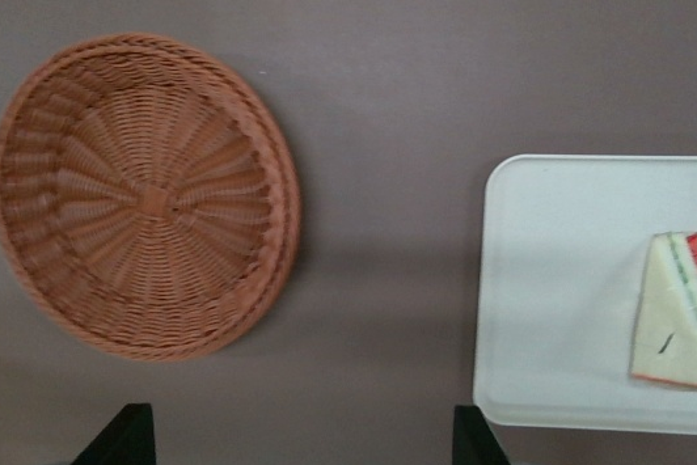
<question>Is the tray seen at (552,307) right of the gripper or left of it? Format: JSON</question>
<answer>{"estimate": "right"}</answer>
